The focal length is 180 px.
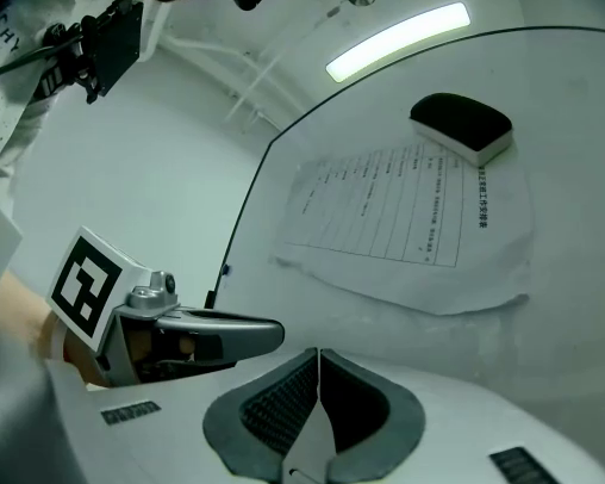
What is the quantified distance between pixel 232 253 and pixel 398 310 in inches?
16.02

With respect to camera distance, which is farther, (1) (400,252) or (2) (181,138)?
(2) (181,138)

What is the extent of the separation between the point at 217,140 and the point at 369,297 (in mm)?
1905

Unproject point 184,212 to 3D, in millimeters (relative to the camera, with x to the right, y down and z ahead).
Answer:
(-917, -235, 1274)

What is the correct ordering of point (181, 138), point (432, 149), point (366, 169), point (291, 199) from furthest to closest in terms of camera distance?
point (181, 138) > point (291, 199) > point (366, 169) > point (432, 149)

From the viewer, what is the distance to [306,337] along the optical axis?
0.587ft

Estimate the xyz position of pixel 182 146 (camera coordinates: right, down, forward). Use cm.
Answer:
(-101.8, -82.0, 130.9)

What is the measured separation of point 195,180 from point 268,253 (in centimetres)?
144.0

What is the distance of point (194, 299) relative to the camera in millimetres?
1222

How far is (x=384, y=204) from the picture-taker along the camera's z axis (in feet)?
0.588

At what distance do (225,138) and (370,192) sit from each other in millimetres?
1855

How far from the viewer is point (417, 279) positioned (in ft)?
0.411

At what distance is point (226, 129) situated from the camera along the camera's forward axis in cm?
158.6

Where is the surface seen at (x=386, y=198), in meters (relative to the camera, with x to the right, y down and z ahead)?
(0.090, -0.048, 0.180)

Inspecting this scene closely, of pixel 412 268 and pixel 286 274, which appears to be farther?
pixel 286 274

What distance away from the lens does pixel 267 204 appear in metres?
0.402

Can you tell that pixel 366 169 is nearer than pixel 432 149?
No

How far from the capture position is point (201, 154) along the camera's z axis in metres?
1.413

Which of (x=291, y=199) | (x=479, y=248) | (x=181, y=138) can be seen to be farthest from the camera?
(x=181, y=138)

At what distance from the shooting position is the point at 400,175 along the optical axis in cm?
17.8

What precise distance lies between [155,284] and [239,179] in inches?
66.54

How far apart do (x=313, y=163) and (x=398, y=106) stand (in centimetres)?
17.8

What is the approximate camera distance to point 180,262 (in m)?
1.208
